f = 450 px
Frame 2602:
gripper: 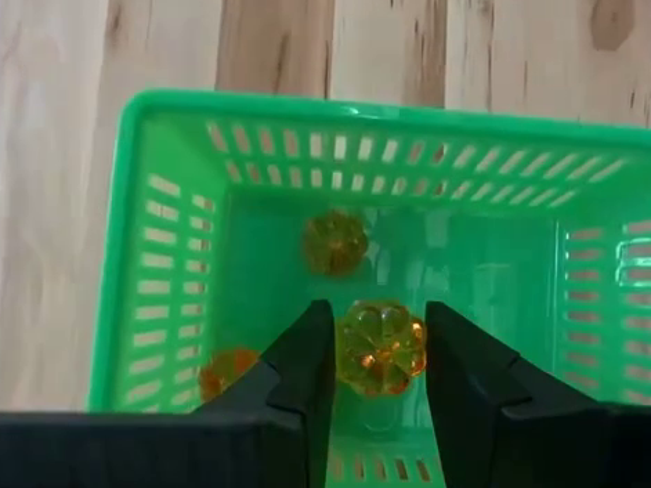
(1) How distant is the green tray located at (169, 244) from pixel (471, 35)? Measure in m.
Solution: 0.135
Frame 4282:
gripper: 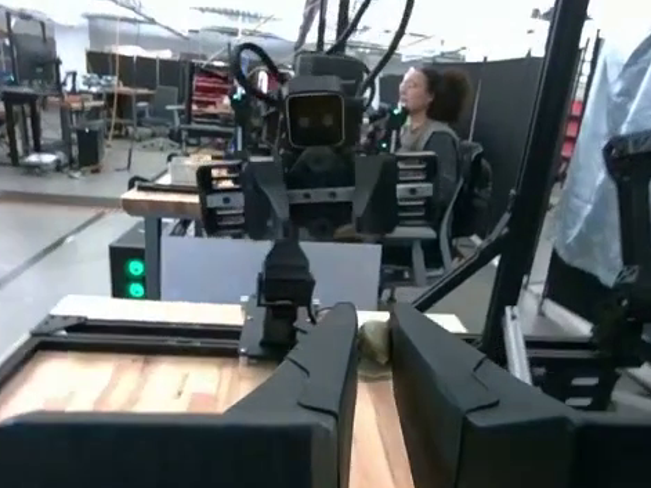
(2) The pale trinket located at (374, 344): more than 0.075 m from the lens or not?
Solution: Yes
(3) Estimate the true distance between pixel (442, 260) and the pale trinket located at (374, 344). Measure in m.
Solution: 2.112
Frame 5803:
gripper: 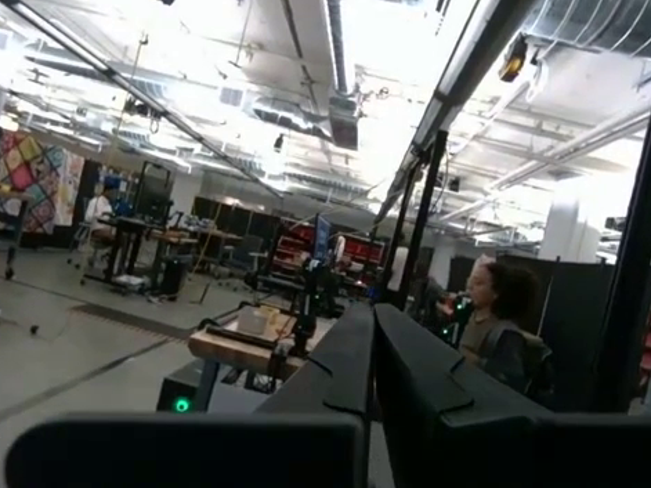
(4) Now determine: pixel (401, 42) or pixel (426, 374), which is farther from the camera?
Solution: pixel (401, 42)
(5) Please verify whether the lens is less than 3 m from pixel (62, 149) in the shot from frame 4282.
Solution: No
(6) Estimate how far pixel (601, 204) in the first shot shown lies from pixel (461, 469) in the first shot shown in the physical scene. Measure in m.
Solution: 0.108
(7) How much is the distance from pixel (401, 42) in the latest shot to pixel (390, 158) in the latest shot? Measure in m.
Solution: 2.084
